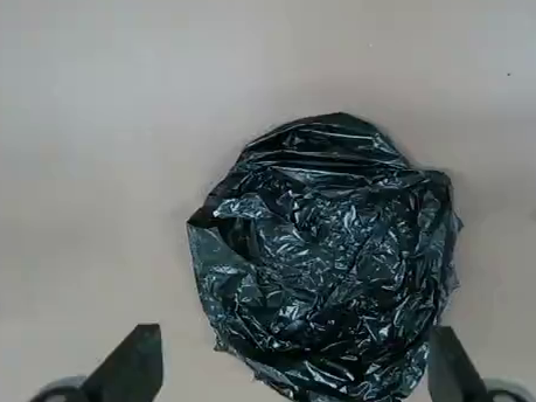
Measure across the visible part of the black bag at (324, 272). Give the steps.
Real size ≈ 32.7 cm
Endpoints: (253, 369), (406, 160)
Apparent size = √((406 - 253)² + (369 - 160)²) = 259 px
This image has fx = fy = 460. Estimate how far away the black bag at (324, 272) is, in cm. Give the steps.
Depth = focal length · real size / apparent size = 460 · 32.7 / 259 = 58.1 cm
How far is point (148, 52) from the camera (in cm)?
54.7
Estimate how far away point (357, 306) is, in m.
0.60
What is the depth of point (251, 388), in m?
0.64
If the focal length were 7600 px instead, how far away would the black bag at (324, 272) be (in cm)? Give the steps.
Depth = focal length · real size / apparent size = 7600 · 32.7 / 259 = 959.5 cm
